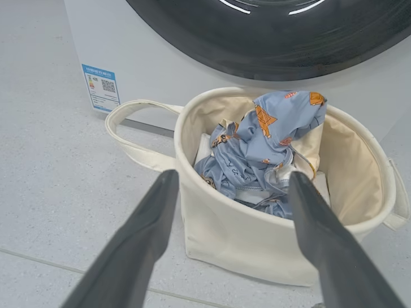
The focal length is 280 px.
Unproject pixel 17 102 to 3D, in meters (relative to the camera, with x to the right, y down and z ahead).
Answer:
(-0.455, -0.126, 0.726)

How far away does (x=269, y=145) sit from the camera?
38.7cm

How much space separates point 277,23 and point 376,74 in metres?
0.184

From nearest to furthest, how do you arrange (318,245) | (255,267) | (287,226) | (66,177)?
1. (318,245)
2. (287,226)
3. (255,267)
4. (66,177)

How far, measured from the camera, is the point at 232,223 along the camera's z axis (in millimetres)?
349

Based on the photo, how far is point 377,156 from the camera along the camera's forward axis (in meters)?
0.382

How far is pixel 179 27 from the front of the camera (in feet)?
1.333

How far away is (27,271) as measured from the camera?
0.471 m

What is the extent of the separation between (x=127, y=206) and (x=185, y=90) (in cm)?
24.9

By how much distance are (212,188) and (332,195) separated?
261 millimetres

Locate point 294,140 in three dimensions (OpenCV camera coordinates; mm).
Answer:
(135, -19, 409)

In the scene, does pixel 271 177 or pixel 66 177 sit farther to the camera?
pixel 66 177

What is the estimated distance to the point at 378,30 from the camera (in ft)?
1.052

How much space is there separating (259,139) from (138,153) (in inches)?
6.66

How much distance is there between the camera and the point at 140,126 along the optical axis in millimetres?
680

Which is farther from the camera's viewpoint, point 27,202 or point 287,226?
point 27,202

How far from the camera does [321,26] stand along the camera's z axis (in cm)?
34.6
